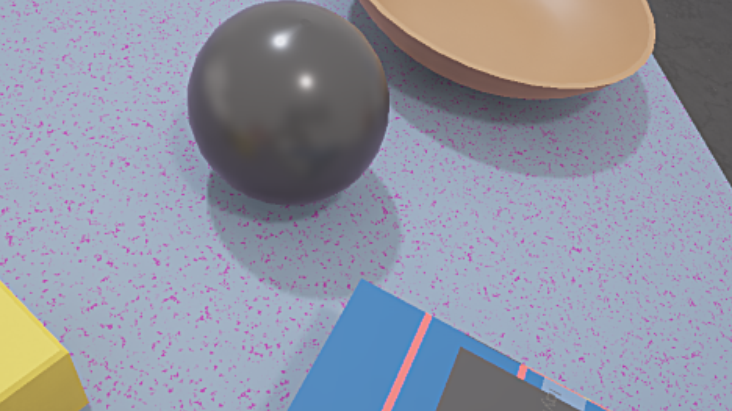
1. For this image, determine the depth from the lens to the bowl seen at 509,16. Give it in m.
Close to 0.323 metres.
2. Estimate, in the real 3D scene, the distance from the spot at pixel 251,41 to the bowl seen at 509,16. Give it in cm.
approx 19.4 centimetres
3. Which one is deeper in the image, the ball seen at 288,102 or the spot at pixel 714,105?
I think the spot at pixel 714,105.
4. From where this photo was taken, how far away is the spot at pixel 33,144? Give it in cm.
Around 20.8 centimetres.
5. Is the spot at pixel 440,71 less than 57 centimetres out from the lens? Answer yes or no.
Yes.
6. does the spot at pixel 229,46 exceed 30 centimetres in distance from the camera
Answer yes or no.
No.
